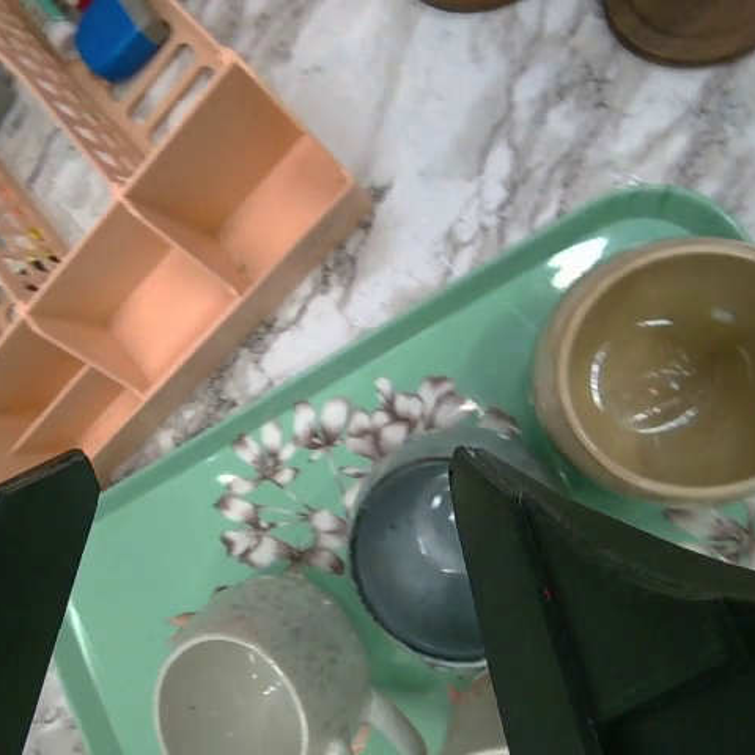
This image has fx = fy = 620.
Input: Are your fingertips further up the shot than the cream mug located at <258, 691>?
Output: Yes.
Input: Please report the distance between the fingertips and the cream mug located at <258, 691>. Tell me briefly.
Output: 25.0 cm, roughly.
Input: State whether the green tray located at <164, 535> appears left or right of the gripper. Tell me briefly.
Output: Left, I think.
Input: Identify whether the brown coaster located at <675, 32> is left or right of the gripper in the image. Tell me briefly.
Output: Hmm, right.
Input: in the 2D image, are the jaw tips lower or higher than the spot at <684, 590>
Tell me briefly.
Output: The jaw tips are higher in the 2D image.
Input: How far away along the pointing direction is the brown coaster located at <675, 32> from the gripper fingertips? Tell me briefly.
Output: It's 22.0 cm.
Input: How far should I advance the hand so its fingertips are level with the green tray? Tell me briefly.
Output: About 9.2 cm.
